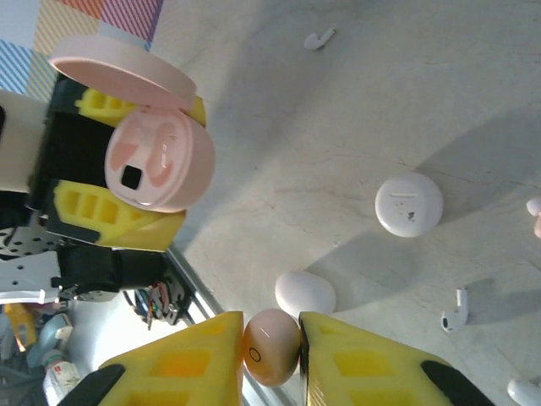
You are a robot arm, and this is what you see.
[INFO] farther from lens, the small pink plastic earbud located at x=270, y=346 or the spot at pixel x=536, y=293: The spot at pixel x=536, y=293.
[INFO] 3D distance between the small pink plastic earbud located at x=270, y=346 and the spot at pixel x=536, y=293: 21.0 cm.
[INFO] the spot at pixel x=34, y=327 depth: 76.6 cm.
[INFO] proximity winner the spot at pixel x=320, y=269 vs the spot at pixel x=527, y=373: The spot at pixel x=527, y=373.
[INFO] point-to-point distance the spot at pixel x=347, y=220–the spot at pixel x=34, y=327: 81.7 cm.
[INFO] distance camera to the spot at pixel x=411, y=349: 6.8 cm.
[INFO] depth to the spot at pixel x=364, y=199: 29.1 cm.
